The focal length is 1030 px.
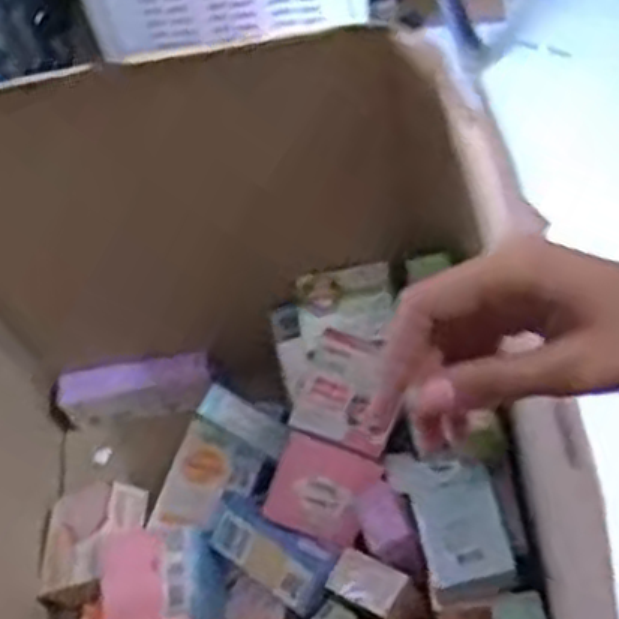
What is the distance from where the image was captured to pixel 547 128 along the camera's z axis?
1.739 m

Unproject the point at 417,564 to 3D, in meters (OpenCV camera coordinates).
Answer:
(0.062, 0.148, 0.585)

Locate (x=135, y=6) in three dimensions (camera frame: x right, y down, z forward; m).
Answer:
(-0.262, -0.458, 1.672)

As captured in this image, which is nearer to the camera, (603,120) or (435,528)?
(435,528)

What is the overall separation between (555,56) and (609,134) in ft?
0.517

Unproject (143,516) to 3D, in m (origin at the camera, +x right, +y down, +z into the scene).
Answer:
(-0.113, 0.142, 0.704)

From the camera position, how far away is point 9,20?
1.685m

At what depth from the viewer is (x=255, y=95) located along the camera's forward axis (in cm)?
56.1

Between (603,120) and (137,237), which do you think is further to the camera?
(603,120)

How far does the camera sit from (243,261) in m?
0.693

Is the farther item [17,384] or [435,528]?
[17,384]

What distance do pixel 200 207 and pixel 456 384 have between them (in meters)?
0.347

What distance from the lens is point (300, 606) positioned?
60.7 cm

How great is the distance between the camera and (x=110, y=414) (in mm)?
770

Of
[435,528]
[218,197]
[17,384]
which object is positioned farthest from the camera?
[17,384]

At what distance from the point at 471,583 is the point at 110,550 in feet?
0.796

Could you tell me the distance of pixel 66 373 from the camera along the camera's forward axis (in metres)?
0.769

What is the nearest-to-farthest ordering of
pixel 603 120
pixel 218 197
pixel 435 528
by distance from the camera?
pixel 435 528, pixel 218 197, pixel 603 120

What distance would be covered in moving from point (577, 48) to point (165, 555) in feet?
4.358

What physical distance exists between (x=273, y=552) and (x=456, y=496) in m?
0.121

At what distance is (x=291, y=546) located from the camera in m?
0.627

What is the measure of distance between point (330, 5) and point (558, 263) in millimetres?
1436

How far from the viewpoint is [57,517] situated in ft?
2.315
